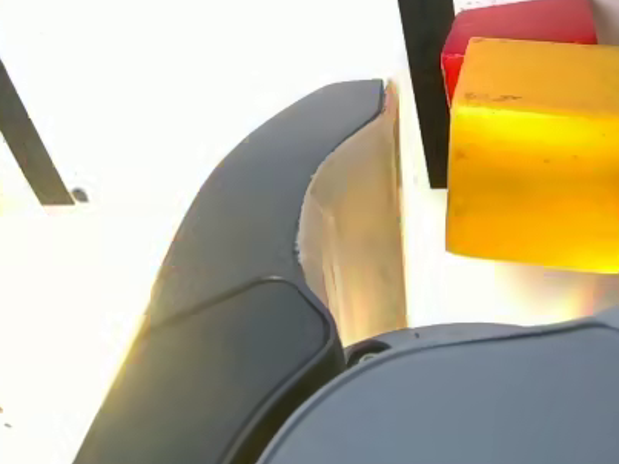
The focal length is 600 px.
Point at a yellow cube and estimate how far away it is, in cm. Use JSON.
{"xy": [552, 119], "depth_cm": 11.8}
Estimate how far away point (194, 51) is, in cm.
22.4
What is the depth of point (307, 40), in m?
0.21
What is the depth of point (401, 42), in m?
0.20
